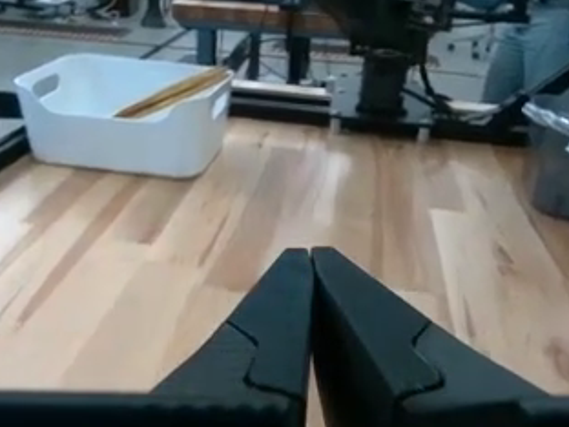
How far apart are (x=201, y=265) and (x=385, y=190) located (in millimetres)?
223

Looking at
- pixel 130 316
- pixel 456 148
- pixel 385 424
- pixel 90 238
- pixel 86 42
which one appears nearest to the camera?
pixel 385 424

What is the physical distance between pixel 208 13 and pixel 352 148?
1.254m

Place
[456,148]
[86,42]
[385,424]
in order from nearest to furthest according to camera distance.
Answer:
[385,424]
[456,148]
[86,42]

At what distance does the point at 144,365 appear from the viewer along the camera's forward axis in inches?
13.48

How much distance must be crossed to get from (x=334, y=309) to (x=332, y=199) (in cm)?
47.6

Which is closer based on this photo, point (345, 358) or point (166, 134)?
point (345, 358)

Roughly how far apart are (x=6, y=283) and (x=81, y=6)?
5665mm

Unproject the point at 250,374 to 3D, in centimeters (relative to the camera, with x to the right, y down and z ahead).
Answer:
(-0.4, 1.7, 6.3)

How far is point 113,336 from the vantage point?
0.363m

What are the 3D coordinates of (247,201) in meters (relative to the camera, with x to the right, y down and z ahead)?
(-0.034, -0.011, 0.540)

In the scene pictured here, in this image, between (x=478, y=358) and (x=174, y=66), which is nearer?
(x=478, y=358)

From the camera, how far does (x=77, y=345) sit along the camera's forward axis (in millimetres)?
351

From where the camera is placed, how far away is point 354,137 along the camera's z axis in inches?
28.18

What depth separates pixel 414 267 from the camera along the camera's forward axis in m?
0.460

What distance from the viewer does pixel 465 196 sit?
1.927 feet

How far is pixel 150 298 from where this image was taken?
1.312 ft

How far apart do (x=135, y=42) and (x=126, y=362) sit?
15.518 ft

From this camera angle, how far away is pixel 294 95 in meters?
0.808

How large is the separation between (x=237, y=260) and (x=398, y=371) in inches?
15.38

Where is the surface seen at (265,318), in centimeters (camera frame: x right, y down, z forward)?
(-0.2, 1.3, 7.6)

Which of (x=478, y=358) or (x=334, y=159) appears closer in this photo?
(x=478, y=358)

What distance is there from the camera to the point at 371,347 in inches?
2.76
